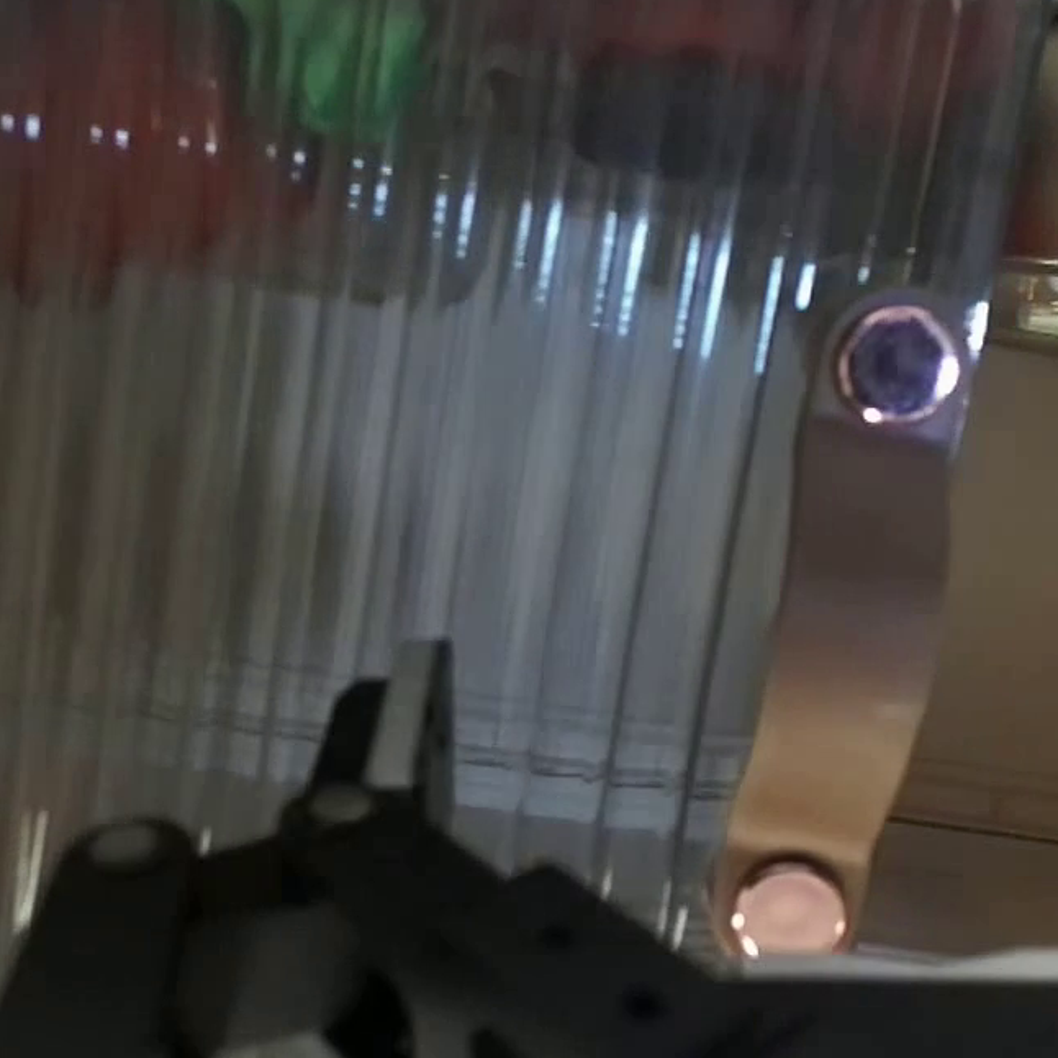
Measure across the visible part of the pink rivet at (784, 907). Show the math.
True size ≈ 1.5 cm
Opposite edges: (733, 911), (846, 903)
Size in the image = √((846 - 733)² + (911 - 903)²) = 113 px
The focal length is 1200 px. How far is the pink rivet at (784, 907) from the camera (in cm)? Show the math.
Depth = focal length × true size / size in the image = 1200 × 1.5 / 113 = 15.9 cm
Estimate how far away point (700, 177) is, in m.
0.159
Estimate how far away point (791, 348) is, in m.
0.162
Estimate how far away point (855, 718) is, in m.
0.159
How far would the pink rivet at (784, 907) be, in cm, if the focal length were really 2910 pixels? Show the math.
Depth = focal length × true size / size in the image = 2910 × 1.5 / 113 = 38.6 cm
